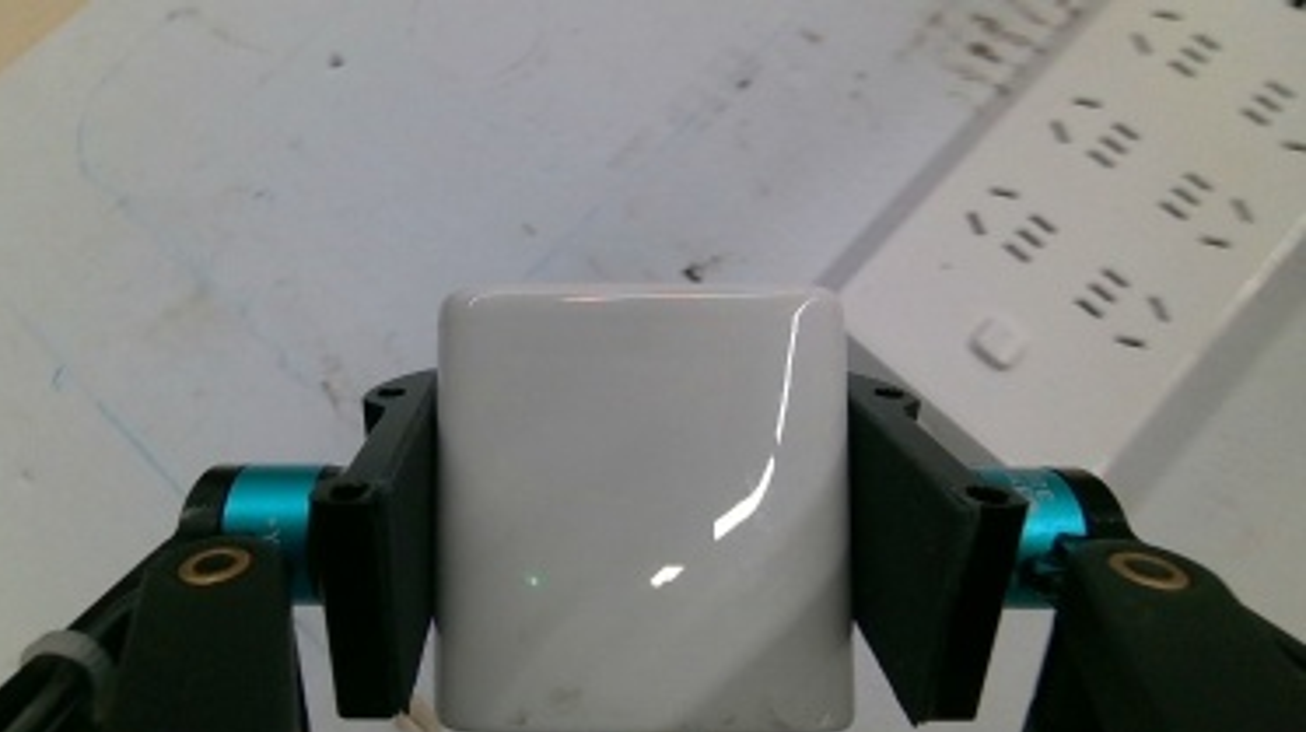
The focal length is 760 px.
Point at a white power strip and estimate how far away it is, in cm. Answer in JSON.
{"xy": [1125, 225], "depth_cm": 22.3}
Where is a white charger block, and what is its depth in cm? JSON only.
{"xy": [638, 509], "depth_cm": 8.9}
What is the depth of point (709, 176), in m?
0.264
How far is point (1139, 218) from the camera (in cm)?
22.3
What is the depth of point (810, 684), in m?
0.088
